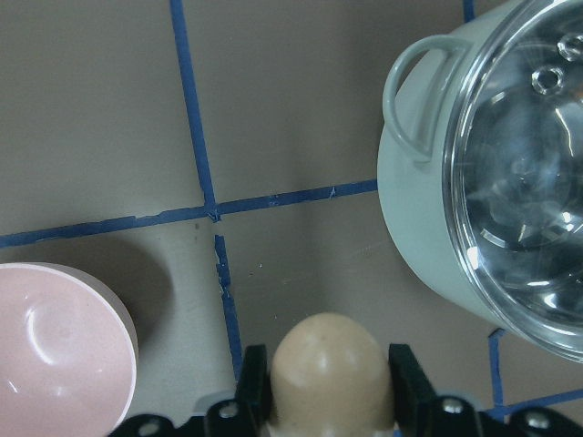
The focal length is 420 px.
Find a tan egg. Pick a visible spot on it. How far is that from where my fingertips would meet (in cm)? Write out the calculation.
Where the fingertips would meet: at (326, 371), depth ~ 16.0 cm
Tan egg: at (331, 377), depth ~ 13.9 cm
Ahead = object depth - fingertip depth = 13.9 - 16.0 = -2.1 cm
Right of the fingertips ~ 0.0 cm
Down from the fingertips ~ -0.6 cm
Distance = sqrt(ahead**2 + right**2 + down**2) = sqrt((-2.1)**2 + 0.0**2 + (-0.6)**2) = 2.2 cm
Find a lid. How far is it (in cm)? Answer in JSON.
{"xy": [513, 168], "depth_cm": 33.3}
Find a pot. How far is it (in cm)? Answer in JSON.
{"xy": [480, 150], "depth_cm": 32.5}
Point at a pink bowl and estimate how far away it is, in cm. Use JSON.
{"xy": [67, 331], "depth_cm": 34.4}
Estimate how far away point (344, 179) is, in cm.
36.4
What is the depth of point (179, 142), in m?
0.343
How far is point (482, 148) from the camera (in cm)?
32.5
